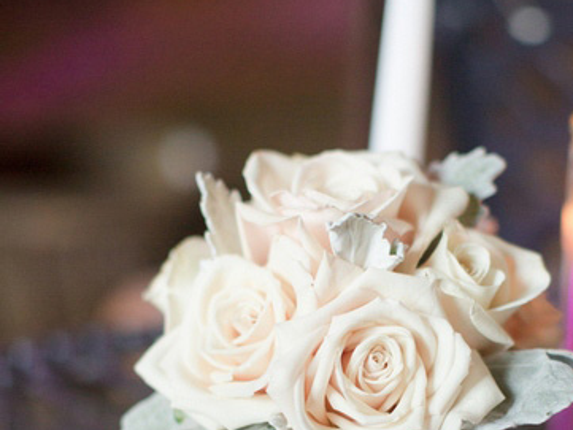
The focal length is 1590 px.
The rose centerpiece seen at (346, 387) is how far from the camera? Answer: 588 millimetres or so.
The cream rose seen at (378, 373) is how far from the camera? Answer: 592 millimetres or so.
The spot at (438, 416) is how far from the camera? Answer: 592 millimetres or so.
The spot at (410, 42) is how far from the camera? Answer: 777 millimetres or so.
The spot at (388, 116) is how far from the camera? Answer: 780 millimetres or so.
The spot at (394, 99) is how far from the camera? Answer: 778 millimetres or so.
